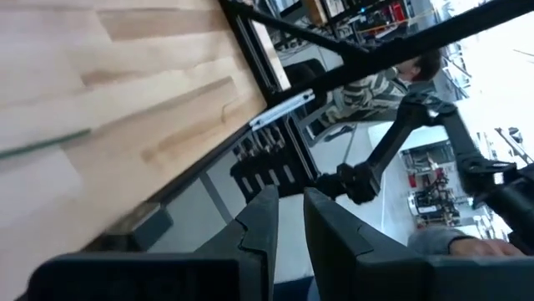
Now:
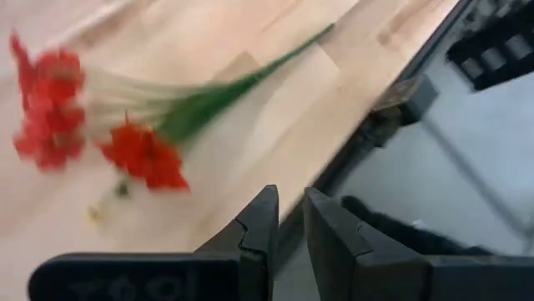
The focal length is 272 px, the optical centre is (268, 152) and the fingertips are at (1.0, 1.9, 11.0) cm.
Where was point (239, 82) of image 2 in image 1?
out of view
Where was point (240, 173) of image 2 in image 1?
out of view
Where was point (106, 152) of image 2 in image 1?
out of view
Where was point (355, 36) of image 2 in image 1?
[114, 146]
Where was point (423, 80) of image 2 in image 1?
[157, 211]
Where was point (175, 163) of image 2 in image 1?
out of view
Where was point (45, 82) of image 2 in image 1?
out of view
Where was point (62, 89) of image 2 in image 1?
out of view
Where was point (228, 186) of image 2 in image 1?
out of view
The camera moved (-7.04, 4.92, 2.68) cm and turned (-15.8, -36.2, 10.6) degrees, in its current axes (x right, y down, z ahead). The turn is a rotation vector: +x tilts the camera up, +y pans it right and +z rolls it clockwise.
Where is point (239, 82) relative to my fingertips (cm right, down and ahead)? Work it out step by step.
Same point in image 1: out of view, so can't triangulate
Depth by eye ≈ 25.3 cm
Right of the camera = (x - centre x) × depth / focal length = (239 - 268) × 25.3 / 272 = -2.7 cm
Down from the camera = (y - centre y) × depth / focal length = (82 - 152) × 25.3 / 272 = -6.5 cm
Offset = (right, down, depth) - fingertips = (-2.7, -6.5, 25.3) - (1.0, 1.9, 11.0) = (-3.7, -8.4, 14.3) cm
Between the fingers? no
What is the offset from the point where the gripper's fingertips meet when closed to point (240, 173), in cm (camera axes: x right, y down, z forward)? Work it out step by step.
Same point in image 1: out of view, so can't triangulate
Depth by eye ≈ 24.0 cm
Right of the camera = (x - centre x) × depth / focal length = (240 - 268) × 24.0 / 272 = -2.5 cm
Down from the camera = (y - centre y) × depth / focal length = (173 - 152) × 24.0 / 272 = 1.9 cm
Offset = (right, down, depth) - fingertips = (-2.5, 1.9, 24.0) - (1.0, 1.9, 11.0) = (-3.5, 0.0, 13.0) cm
Between the fingers? no
